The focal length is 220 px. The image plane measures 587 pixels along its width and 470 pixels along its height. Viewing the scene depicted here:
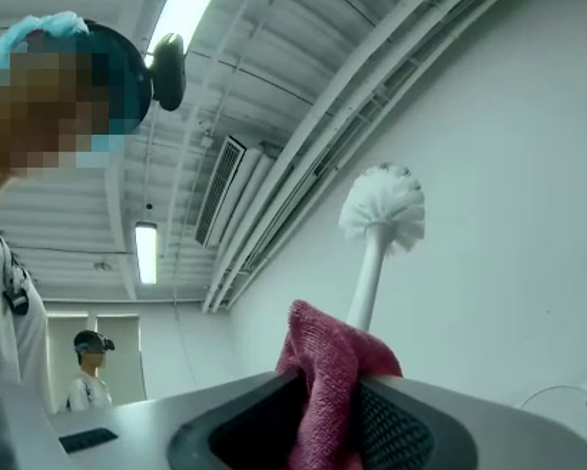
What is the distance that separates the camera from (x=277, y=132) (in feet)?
5.97

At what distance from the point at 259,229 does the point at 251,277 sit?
947mm

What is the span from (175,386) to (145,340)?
83.9cm

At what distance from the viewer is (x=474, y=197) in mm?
943

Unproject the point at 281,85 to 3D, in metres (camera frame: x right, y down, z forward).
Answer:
(-0.110, -1.108, 1.490)

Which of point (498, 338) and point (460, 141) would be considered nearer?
point (498, 338)

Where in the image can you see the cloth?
[325,401]

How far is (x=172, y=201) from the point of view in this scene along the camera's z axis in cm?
177.8

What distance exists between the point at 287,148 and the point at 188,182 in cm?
101.2

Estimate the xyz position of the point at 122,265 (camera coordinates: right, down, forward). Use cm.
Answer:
(-206.8, 30.0, 228.4)

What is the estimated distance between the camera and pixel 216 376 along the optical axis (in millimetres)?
2960

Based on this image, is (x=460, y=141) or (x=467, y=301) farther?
(x=460, y=141)

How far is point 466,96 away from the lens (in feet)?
3.31

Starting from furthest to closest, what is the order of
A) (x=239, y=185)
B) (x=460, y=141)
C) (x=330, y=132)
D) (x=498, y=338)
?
(x=239, y=185), (x=330, y=132), (x=460, y=141), (x=498, y=338)

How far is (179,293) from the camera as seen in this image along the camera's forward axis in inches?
127.61

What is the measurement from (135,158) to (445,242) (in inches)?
91.43

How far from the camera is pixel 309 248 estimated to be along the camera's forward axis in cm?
202.9

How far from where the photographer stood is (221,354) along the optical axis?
10.472ft
